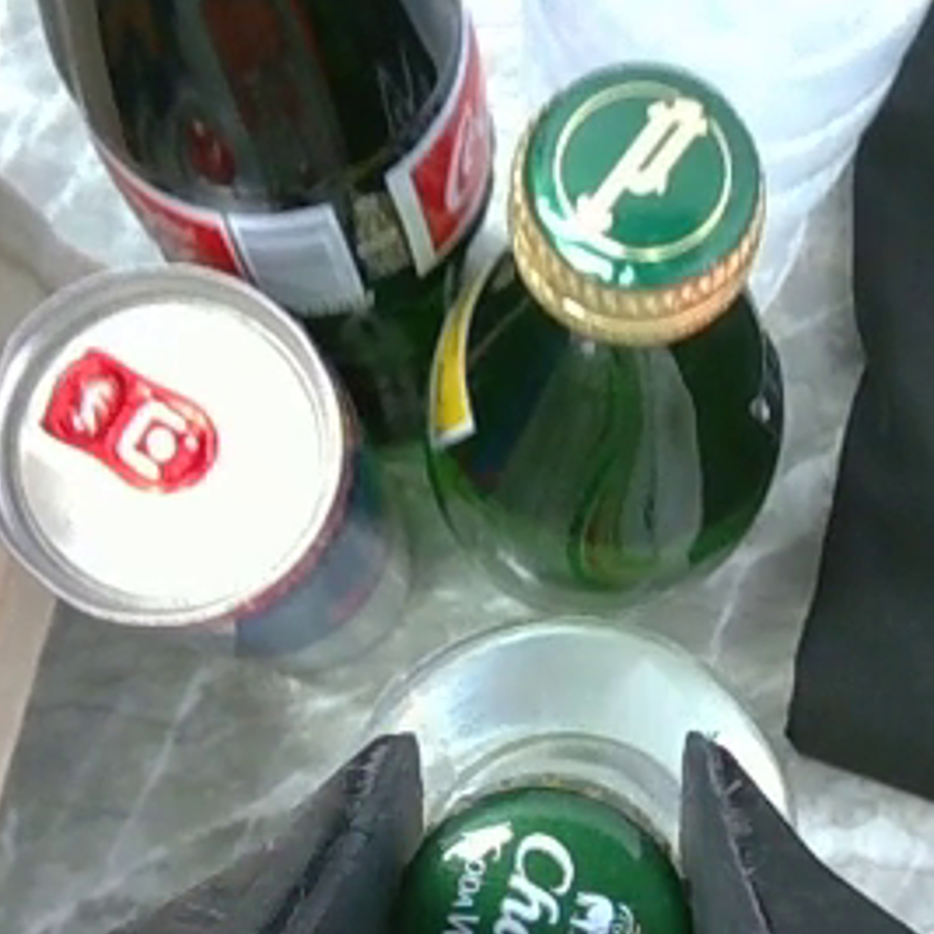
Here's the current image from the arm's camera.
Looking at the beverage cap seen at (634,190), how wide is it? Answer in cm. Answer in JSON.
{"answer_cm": 2.6}
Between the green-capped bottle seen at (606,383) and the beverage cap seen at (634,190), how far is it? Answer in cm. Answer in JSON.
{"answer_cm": 4.8}
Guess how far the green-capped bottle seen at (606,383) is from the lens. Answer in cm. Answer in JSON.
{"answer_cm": 19.0}
